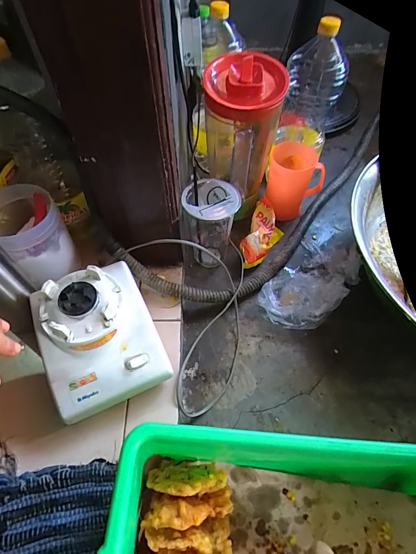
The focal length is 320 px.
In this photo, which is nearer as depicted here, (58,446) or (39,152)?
(58,446)

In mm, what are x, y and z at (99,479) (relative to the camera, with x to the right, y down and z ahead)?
(-133, 249, 392)

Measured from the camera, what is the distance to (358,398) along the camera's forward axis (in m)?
0.490

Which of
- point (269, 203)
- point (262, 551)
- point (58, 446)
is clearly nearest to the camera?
point (262, 551)

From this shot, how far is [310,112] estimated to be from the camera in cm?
56.8

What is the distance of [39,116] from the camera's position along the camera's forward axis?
36.5 cm

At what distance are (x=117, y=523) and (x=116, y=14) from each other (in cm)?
40.8

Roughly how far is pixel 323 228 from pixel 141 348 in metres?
0.444

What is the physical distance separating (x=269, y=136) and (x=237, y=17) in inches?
25.44

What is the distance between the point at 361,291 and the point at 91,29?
522 mm

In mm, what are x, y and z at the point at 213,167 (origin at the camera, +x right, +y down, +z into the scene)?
(12, -232, 676)

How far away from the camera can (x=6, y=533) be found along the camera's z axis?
0.363m

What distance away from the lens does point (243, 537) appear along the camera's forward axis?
375mm

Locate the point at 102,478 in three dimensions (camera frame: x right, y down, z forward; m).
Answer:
(-0.130, 0.248, 0.392)

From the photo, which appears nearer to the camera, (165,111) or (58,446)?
(165,111)

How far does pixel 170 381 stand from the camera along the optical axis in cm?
45.5

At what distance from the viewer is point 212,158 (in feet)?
2.141

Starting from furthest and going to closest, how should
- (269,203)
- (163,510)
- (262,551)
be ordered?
1. (269,203)
2. (262,551)
3. (163,510)

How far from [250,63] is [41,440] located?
585 millimetres

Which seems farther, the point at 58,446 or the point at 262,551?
the point at 58,446

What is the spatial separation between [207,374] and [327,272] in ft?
0.939

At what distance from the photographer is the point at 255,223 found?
62.1 cm

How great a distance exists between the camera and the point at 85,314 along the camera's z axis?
0.386m
